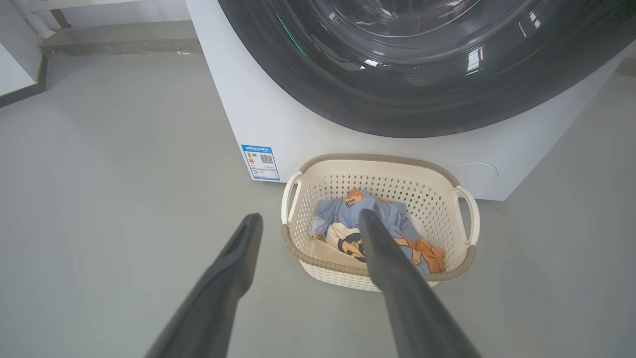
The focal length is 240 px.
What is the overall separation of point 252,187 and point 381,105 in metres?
0.37

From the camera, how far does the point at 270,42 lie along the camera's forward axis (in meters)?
0.31

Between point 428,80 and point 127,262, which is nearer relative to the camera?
point 428,80

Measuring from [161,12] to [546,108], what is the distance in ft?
4.45

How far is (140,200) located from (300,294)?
1.451 ft

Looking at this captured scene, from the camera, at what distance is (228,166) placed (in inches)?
25.12

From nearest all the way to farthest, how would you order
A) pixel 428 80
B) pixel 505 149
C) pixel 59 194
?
pixel 428 80
pixel 505 149
pixel 59 194

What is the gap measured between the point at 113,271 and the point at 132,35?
3.438 ft

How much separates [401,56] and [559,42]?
172 millimetres

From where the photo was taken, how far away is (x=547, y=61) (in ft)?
0.88

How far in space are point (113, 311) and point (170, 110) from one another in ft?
2.01

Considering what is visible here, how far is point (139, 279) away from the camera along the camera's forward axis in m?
0.45

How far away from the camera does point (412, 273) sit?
73mm

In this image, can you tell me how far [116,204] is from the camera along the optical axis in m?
0.57

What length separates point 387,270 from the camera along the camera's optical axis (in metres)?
0.08

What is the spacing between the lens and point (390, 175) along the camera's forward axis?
0.48 m

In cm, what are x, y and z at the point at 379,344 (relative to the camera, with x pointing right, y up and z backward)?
(9.5, -26.1, -37.5)

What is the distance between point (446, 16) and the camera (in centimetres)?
31.9

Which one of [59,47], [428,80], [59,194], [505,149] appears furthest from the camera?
[59,47]

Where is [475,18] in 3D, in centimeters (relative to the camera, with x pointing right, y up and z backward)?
(19.9, 19.7, -30.3)

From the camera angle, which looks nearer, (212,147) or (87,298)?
(87,298)

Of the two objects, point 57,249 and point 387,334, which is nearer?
point 387,334

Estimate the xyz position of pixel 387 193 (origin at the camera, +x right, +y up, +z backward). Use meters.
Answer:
(0.143, -0.039, -0.503)
